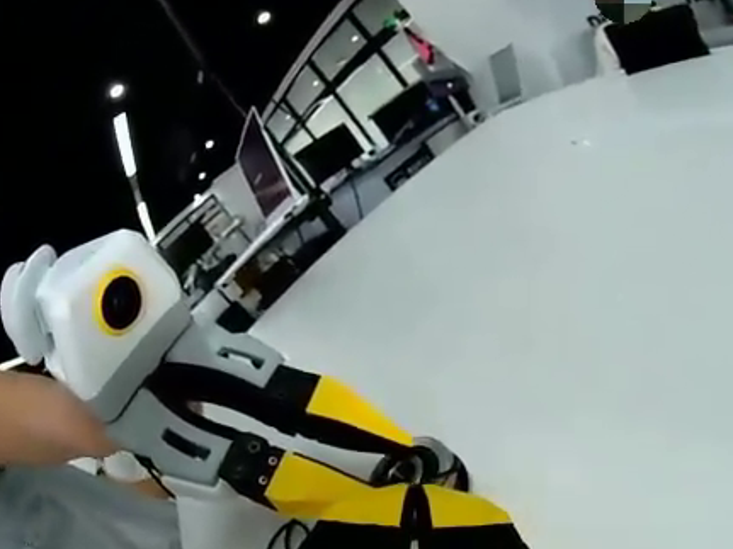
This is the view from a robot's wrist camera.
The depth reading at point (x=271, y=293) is 300.9 centimetres.
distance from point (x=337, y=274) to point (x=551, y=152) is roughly 33.8 centimetres
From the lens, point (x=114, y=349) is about 11.8 centimetres away.
